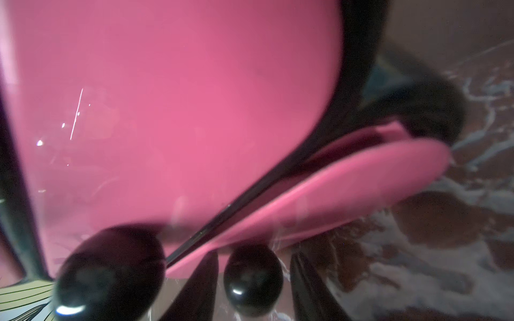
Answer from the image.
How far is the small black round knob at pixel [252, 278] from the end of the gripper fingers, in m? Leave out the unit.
0.017

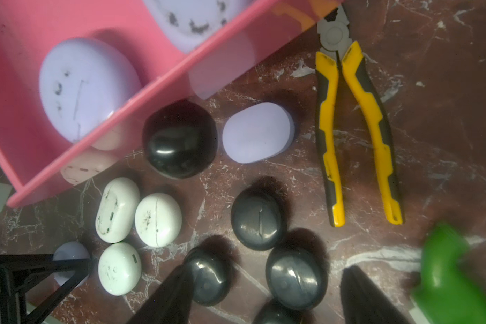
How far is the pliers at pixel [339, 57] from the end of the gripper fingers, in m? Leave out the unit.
0.147

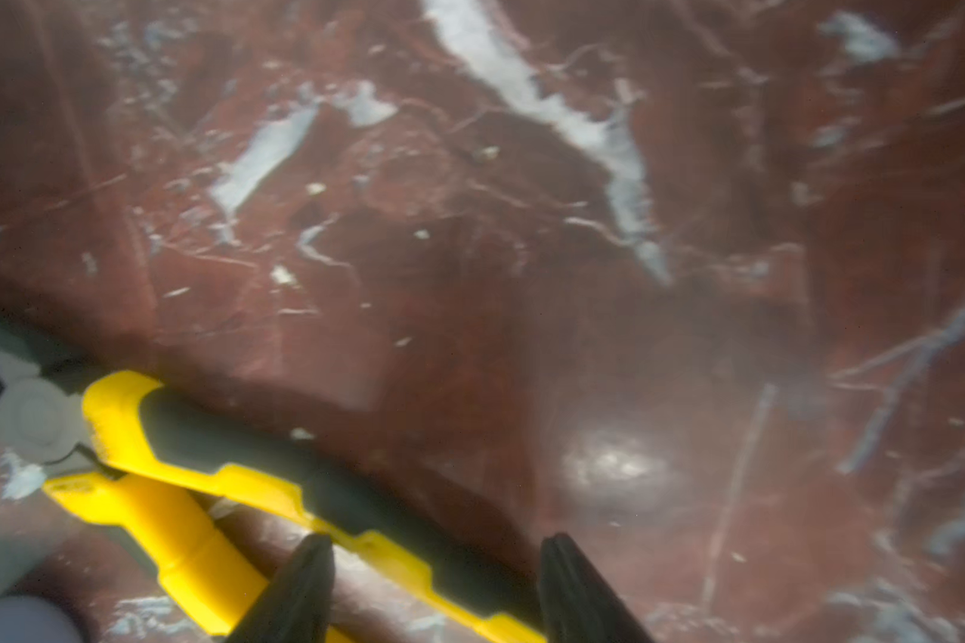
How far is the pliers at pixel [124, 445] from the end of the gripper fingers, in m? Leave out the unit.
0.077

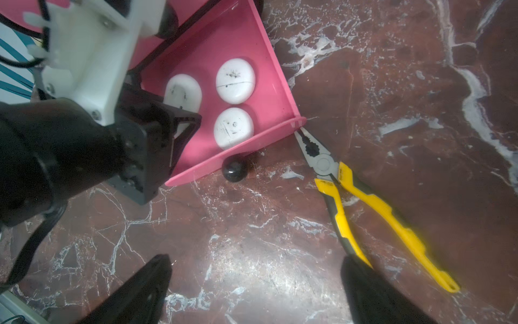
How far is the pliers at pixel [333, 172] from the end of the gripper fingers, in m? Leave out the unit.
0.121

